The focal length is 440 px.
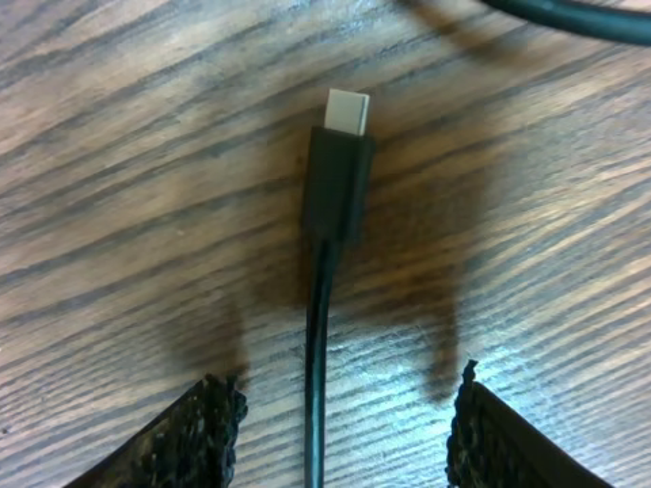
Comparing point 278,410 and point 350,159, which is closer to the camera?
point 350,159

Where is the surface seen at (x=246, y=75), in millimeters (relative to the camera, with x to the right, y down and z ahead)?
(-15, -32, 84)

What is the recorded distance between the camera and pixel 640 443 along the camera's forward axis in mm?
109

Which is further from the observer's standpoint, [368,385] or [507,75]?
[368,385]

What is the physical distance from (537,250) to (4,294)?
0.117 metres

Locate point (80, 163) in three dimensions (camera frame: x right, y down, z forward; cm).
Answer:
(-4.9, -1.6, 9.0)

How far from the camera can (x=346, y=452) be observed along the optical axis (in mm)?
111

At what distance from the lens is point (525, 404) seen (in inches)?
4.15

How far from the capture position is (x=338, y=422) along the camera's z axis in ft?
0.355

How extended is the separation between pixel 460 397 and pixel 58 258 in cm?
9.1

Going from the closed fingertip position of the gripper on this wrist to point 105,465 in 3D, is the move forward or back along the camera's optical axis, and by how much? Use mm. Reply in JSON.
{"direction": "back", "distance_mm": 34}

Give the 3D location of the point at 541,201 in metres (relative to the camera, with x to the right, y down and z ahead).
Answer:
(0.045, -0.009, 0.089)

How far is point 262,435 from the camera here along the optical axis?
11.0 centimetres

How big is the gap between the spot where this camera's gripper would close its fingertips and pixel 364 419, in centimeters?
1.6

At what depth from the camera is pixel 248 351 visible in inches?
4.05

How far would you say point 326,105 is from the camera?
85mm

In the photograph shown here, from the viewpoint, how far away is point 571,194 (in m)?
0.089

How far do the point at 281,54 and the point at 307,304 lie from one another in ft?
0.169

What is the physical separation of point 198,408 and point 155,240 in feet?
0.120

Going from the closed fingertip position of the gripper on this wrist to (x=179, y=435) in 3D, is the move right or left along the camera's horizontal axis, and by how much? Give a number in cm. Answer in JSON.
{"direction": "left", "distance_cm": 2.8}

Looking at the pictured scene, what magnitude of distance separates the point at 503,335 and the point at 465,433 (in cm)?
2.4

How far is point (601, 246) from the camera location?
0.302 ft

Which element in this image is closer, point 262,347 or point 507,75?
point 507,75

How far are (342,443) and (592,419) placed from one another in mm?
63

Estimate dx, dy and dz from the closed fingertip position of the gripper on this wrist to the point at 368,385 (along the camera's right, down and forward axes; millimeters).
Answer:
(5, -1, 10)
